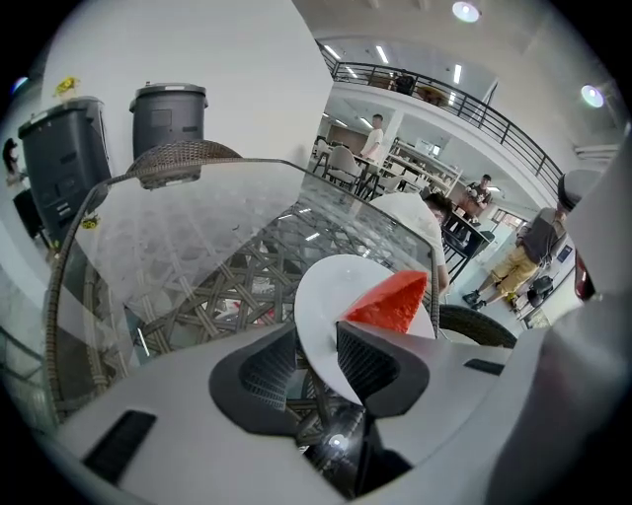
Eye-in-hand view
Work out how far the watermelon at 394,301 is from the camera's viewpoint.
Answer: About 4.2 inches.
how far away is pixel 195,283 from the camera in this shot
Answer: About 4.2 inches.
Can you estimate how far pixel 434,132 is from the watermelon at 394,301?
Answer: About 183.3 inches.
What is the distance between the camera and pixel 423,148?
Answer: About 106.2 inches.
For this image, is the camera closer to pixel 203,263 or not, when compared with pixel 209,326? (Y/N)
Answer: N.
